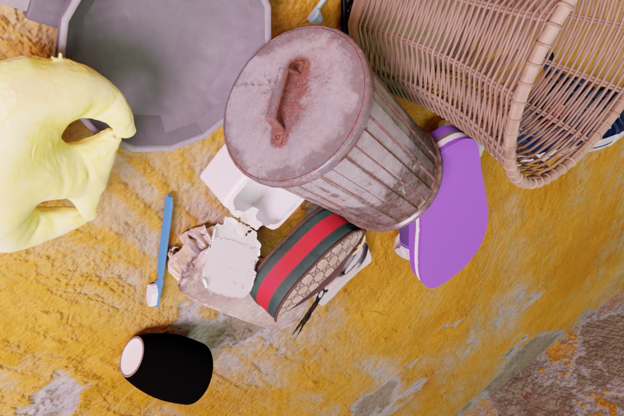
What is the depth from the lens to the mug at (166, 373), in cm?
69.5
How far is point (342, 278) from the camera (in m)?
0.79
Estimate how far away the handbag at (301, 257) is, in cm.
65.4
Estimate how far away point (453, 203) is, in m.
0.74
